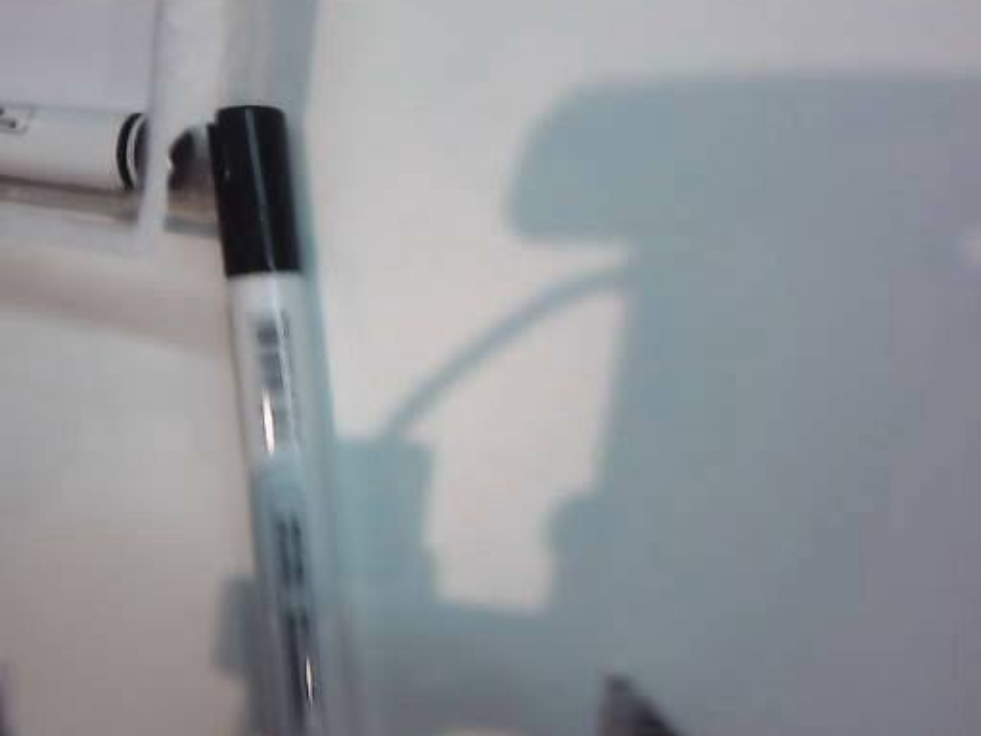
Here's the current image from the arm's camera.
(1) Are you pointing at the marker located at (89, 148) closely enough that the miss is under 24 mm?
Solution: nope
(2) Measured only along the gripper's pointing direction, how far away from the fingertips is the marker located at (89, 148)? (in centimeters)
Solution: Still 10.3 cm.
